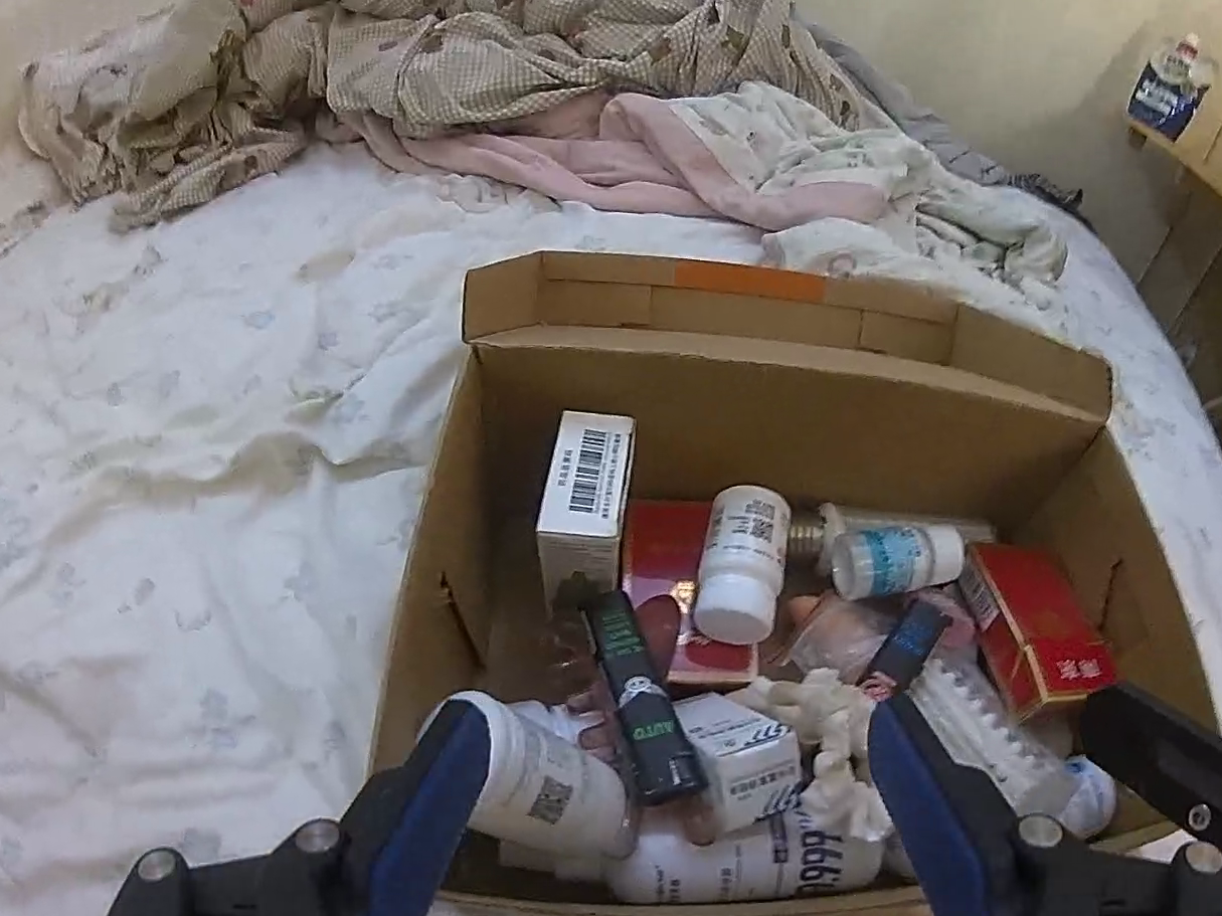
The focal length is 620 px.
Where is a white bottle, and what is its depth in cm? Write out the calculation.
Position in the image: (745, 547)
Opposite edges: (731, 642), (753, 486)
Span in the image = √((753 − 731)² + (642 − 486)²) = 158 px
Physical span ≈ 6.1 cm
Depth = focal length × physical span ÷ span in the image = 620 × 6.1 ÷ 158 = 23.9 cm
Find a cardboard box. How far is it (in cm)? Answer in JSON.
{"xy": [802, 384], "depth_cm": 22.3}
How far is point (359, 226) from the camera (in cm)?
42.1
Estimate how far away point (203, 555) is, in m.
0.241
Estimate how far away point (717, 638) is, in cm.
22.6
